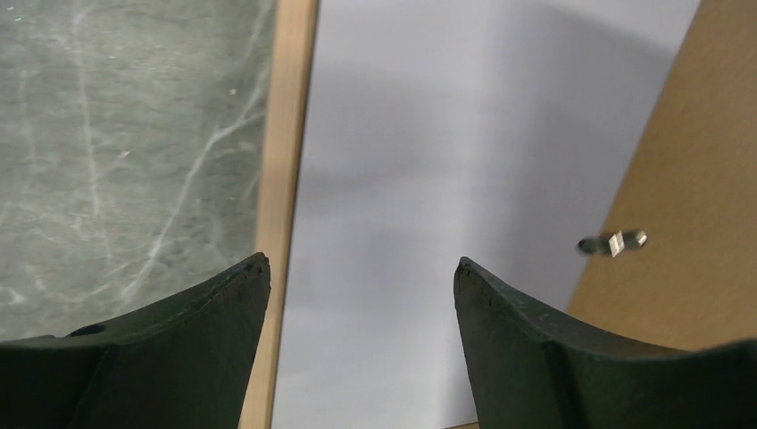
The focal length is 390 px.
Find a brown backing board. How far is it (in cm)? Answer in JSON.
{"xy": [287, 155], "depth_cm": 20.1}
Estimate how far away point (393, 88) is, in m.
0.23
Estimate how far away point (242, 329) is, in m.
0.12
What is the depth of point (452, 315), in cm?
30.1
